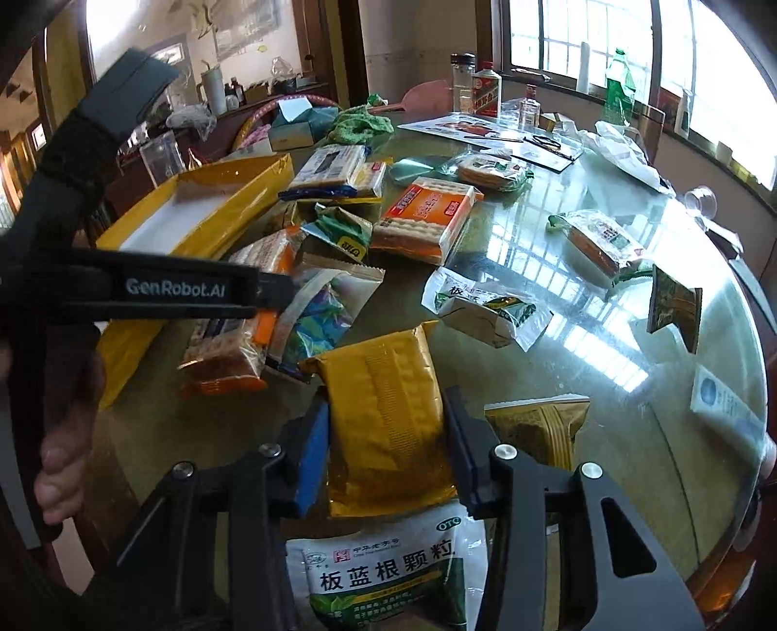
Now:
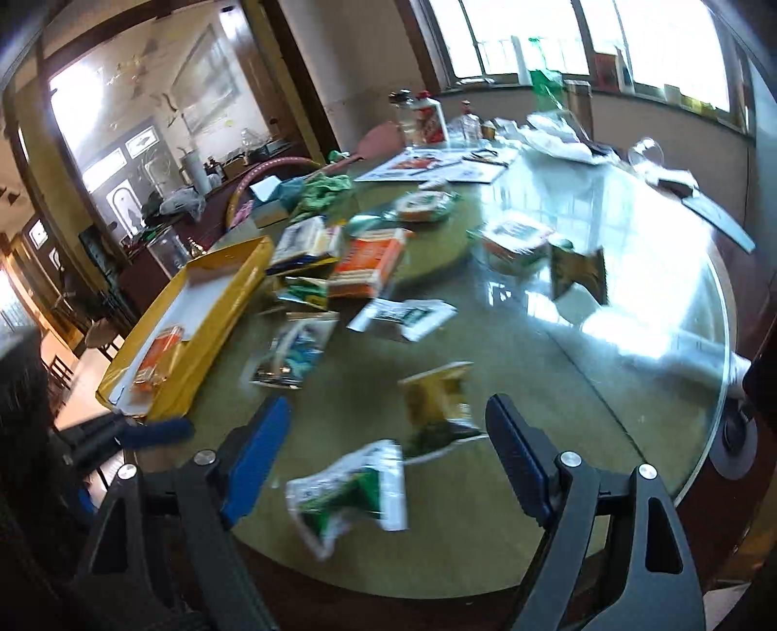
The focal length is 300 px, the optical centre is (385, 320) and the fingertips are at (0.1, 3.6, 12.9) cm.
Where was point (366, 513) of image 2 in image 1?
[432, 621]
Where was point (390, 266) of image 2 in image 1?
[457, 228]
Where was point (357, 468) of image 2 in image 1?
[428, 552]
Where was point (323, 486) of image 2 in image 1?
[362, 573]
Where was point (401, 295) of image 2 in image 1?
[463, 270]
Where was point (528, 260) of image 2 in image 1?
[625, 275]
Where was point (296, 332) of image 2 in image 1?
[316, 287]
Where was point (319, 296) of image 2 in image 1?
[357, 241]
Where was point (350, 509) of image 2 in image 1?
[407, 613]
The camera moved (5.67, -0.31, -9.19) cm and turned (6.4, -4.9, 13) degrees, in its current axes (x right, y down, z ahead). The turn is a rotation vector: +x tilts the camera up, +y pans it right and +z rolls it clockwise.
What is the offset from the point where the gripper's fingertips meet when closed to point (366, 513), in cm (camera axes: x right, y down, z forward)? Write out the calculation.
In image 1: (432, 621)
Lens distortion: too large to triangulate
Depth by eye: about 14.0 cm
Right of the camera: about -1.0 cm
Down from the camera: about 10.7 cm
From the fingertips = (right, down, depth) - fingertips = (-1.0, 10.7, 14.0) - (0.1, 3.6, 12.9) = (-1.1, 7.1, 1.1) cm
Would closing now pinch that exact spot? no
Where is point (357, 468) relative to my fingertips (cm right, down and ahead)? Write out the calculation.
In image 1: (428, 552)
Lens distortion: too large to triangulate
Depth by eye: about 16.3 cm
Right of the camera: about -1.7 cm
Down from the camera: about 8.9 cm
From the fingertips = (right, down, depth) - fingertips = (-1.7, 8.9, 16.3) - (0.1, 3.6, 12.9) = (-1.8, 5.3, 3.4) cm
Would closing now pinch that exact spot? no
